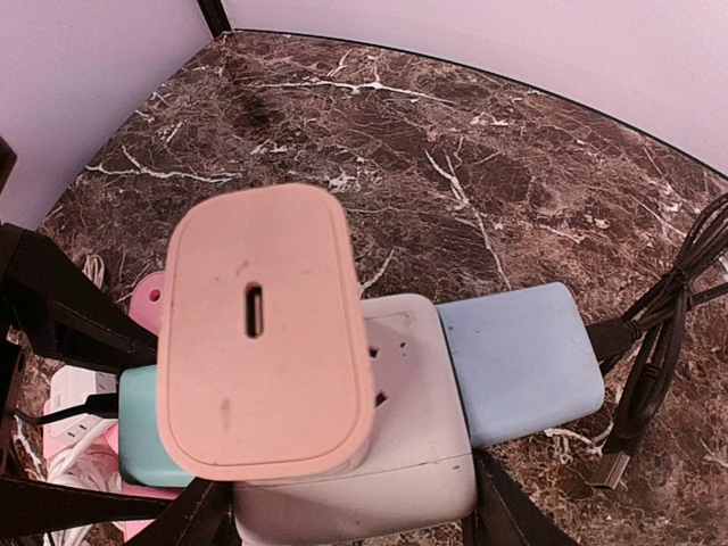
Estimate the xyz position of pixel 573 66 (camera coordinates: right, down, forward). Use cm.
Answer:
(27.2, -25.6, 38.2)

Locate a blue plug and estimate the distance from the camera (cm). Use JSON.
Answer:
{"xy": [518, 364], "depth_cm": 9.1}

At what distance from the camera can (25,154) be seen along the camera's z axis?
1.350 ft

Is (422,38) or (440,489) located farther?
(422,38)

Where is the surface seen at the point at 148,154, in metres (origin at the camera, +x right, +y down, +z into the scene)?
(-0.275, -0.161, 0.458)

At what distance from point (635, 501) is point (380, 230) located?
32.5cm

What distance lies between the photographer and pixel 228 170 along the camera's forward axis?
0.416m

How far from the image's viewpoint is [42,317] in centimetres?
10.2

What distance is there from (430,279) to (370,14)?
407mm

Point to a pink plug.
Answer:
(264, 330)

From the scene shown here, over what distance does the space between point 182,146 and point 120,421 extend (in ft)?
1.419

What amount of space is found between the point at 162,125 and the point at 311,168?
262 mm

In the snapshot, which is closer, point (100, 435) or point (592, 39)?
point (100, 435)

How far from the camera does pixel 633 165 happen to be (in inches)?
13.76

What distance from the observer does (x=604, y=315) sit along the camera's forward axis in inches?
11.29

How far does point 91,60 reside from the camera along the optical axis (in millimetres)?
444

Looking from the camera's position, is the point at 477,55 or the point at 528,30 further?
the point at 477,55

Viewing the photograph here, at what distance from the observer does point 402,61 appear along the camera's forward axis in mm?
466

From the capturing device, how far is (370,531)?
0.070 metres
